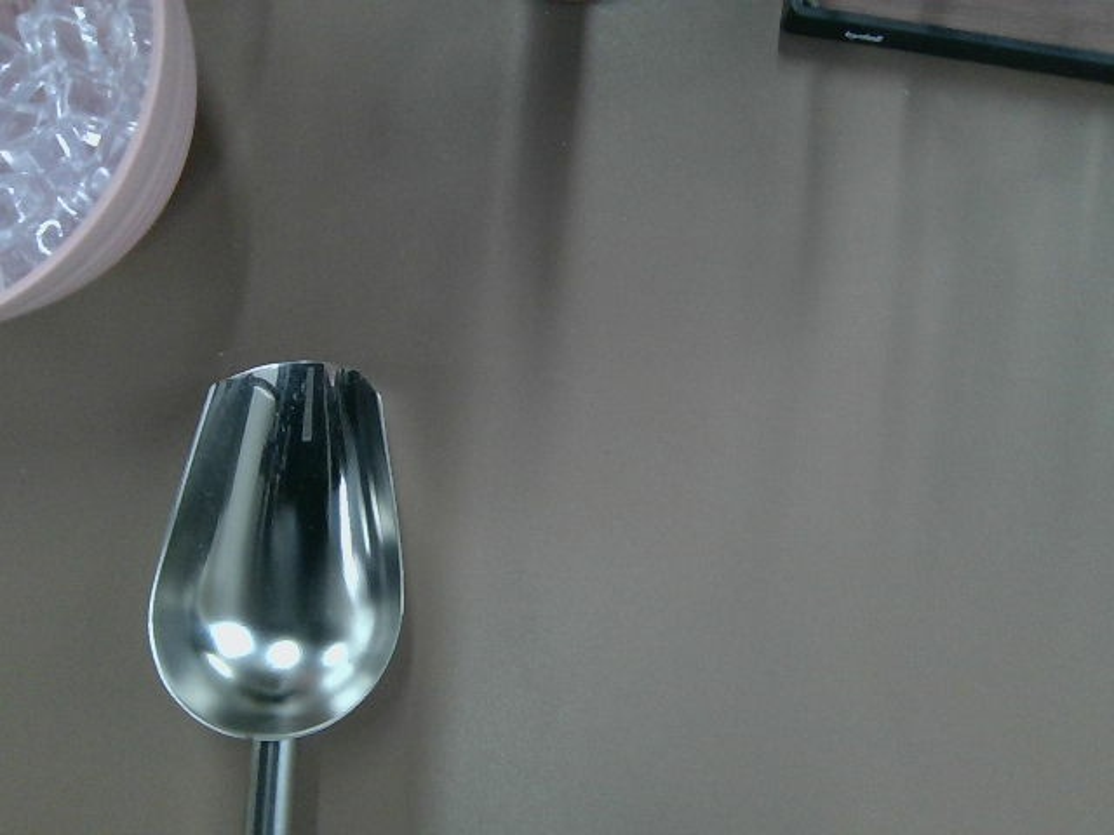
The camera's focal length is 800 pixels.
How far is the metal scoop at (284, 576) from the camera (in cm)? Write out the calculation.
Real size ≈ 14.9 cm
Edge pixels: (241, 736), (340, 370)
Size in pixels = √((340 - 241)² + (736 - 370)²) = 379 px
Depth = focal length × real size / size in pixels = 800 × 14.9 / 379 = 31.5 cm
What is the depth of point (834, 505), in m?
0.35
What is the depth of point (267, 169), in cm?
34.6
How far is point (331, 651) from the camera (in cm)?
32.1
